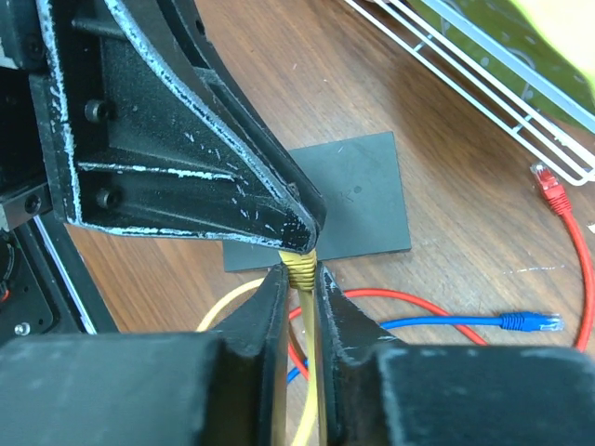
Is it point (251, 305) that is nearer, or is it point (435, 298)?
point (251, 305)

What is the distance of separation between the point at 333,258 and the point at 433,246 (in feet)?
0.280

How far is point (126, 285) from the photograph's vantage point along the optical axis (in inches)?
14.40

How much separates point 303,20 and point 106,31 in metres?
0.315

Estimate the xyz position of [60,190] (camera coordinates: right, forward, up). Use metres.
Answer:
(-0.076, 0.113, 0.012)

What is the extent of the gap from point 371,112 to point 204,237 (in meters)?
0.254

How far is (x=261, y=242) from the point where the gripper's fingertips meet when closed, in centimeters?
2.8

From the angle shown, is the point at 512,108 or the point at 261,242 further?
the point at 512,108

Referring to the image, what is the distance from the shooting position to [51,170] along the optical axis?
10.9 centimetres

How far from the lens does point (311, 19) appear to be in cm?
36.4

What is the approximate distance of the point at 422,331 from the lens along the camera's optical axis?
29.7 cm

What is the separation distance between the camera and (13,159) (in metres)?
0.106

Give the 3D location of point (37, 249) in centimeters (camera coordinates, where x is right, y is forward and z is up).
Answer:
(-29.2, 39.4, -2.3)

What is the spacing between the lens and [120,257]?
372 mm

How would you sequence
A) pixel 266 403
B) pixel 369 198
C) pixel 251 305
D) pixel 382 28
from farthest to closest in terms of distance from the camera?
pixel 382 28
pixel 369 198
pixel 251 305
pixel 266 403

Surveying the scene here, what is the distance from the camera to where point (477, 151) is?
309mm

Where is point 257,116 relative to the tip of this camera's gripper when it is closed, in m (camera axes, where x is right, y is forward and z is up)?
(-0.016, -0.016, 0.059)

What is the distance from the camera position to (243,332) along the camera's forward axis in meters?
0.082

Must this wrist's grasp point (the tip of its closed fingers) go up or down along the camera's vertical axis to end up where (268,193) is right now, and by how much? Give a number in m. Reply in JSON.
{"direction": "up", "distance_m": 0.029}

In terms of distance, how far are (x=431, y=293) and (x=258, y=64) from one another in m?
0.276

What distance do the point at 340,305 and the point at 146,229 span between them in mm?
72

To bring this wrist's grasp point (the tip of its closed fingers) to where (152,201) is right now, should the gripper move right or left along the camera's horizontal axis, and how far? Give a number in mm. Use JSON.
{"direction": "left", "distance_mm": 52}

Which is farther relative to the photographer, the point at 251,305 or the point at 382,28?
the point at 382,28

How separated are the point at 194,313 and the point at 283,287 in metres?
0.256

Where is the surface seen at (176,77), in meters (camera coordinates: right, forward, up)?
(-0.035, 0.099, 0.041)

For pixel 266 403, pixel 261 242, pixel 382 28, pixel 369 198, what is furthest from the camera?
pixel 382 28

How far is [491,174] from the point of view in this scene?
30.4cm
